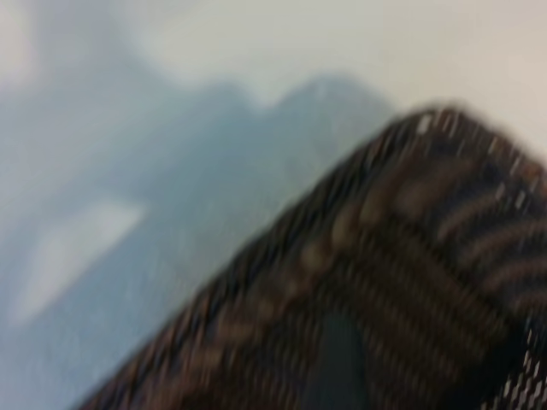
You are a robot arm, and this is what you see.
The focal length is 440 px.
Prompt: How far back from the lens is pixel (197, 49) (cm)? Answer in JSON.
Response: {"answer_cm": 29.5}

Prompt: Checking: how far is pixel (53, 152) from my camera right now (cm)? Answer in JSON.
Response: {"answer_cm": 28.6}

Prompt: How far away does pixel (16, 123) sit from the point where this was shot (cm)? Answer in JSON.
Response: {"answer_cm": 28.5}

Prompt: So how far is pixel (144, 165) from pixel (452, 26) (cm)? Answer in JSON.
Response: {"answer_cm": 22.7}

Prompt: Find the depth of pixel (196, 54). Give it in cm. Answer in JSON.
Response: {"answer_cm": 29.5}

Prompt: Please compute the straight-line distance between pixel (397, 18) and pixel (53, 152). Give it in cm. Answer in JSON.
Response: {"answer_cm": 24.4}

